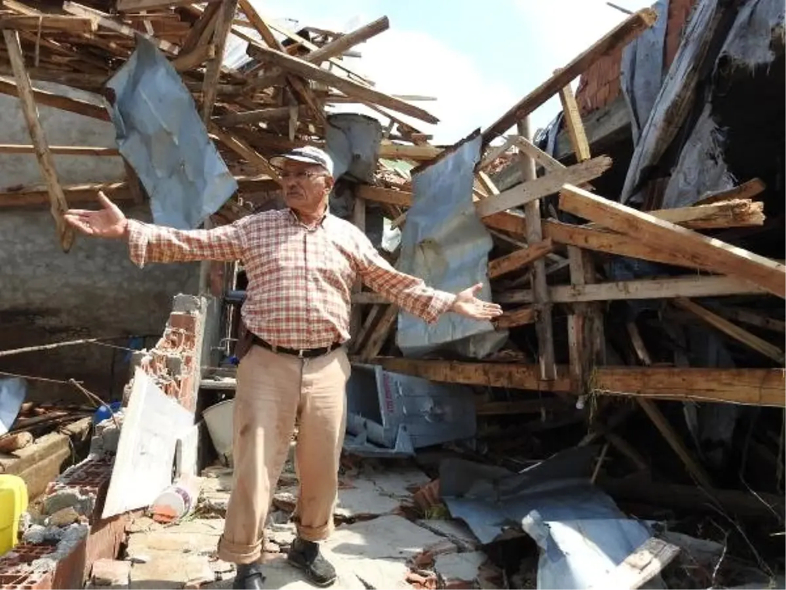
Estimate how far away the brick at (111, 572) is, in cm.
337.7
